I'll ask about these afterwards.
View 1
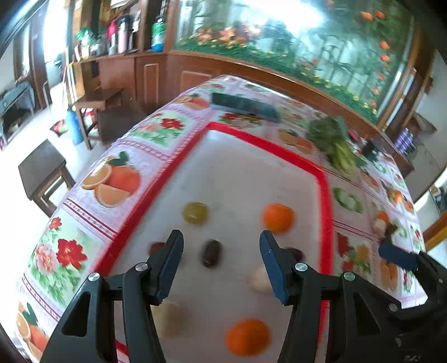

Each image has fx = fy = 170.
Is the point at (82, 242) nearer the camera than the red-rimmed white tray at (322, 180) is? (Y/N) Y.
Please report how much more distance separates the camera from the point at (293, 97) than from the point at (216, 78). 54.0 centimetres.
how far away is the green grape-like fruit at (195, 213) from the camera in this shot 16.9 centimetres.
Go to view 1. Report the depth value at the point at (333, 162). 31.1 centimetres.
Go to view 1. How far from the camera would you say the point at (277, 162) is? 26.3 centimetres.
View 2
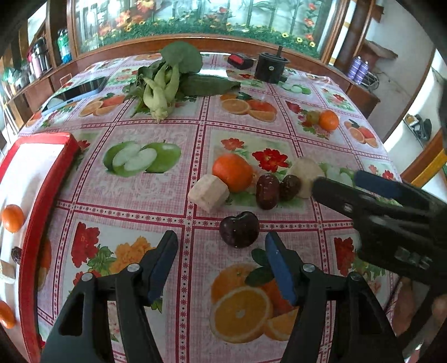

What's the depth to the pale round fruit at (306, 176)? 13.7 centimetres.
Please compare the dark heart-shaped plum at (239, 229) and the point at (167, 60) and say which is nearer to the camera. The dark heart-shaped plum at (239, 229).
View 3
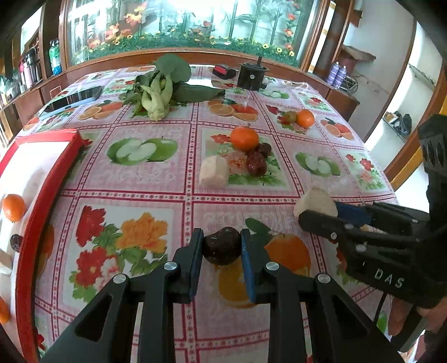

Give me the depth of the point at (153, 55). 77.8 centimetres.
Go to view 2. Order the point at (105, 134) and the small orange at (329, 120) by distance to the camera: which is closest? The point at (105, 134).
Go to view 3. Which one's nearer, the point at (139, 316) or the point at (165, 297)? The point at (165, 297).
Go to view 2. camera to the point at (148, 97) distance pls 17.7 centimetres.
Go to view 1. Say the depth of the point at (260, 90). 47.4 centimetres.
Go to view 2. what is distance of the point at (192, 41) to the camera 74.3 centimetres.
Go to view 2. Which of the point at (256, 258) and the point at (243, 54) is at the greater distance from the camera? The point at (243, 54).
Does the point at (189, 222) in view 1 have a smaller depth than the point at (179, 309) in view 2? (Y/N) N.
